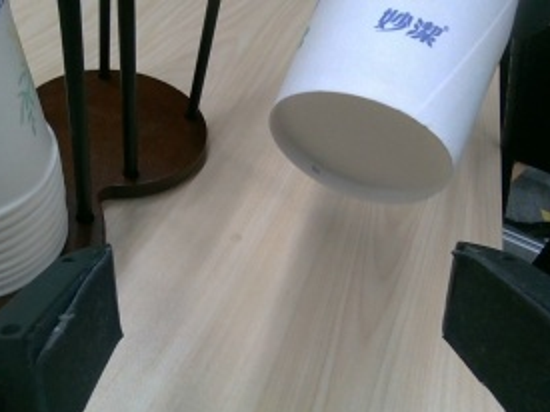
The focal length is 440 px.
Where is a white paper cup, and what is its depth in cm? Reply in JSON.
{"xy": [373, 115], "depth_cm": 10.5}
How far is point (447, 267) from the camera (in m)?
0.25
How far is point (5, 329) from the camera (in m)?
0.07
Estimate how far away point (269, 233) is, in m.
0.24
